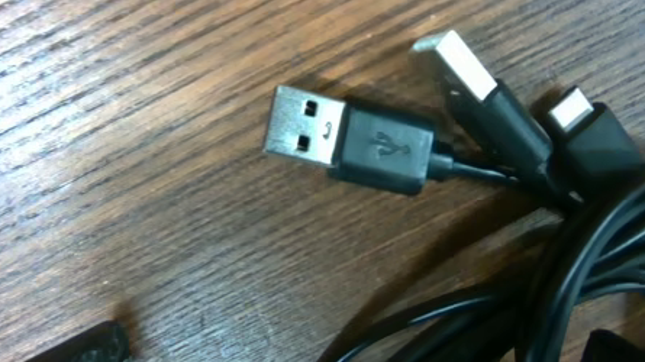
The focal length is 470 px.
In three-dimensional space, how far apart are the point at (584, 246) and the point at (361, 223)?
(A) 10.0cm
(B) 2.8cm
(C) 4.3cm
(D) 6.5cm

C

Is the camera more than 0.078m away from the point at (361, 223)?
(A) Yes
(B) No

A

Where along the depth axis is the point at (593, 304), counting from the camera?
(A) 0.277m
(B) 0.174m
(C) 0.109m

C

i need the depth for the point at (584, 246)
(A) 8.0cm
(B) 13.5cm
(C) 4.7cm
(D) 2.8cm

A

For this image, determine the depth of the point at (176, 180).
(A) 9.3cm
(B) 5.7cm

A

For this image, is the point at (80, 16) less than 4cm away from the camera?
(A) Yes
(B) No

B

